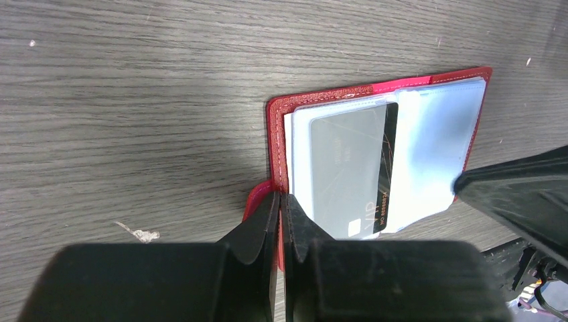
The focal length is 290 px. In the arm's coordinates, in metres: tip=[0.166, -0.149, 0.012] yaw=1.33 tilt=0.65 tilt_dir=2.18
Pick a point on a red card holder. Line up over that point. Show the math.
Red card holder: pixel (282, 104)
Where the gripper would land: (274, 193)
Error right in the picture ≈ 0.004 m
Error up in the picture ≈ 0.047 m
Picture right, in the arm's axes = (cos(yaw), sin(yaw)) = (cos(1.33), sin(1.33)) = (0.238, 0.971)
Picture up, in the arm's axes = (-sin(yaw), cos(yaw)) = (-0.971, 0.238)
Move = error right * picture right + error up * picture up = 0.004 * (0.238, 0.971) + 0.047 * (-0.971, 0.238) = (-0.045, 0.015) m
New position = tip + move = (0.166, -0.149) + (-0.045, 0.015) = (0.121, -0.134) m
Length of the move = sqrt((-0.045)^2 + 0.015^2) = 0.047 m
Lined up before the move (within 0.02 m)? 0.047 >= 0.02, so no
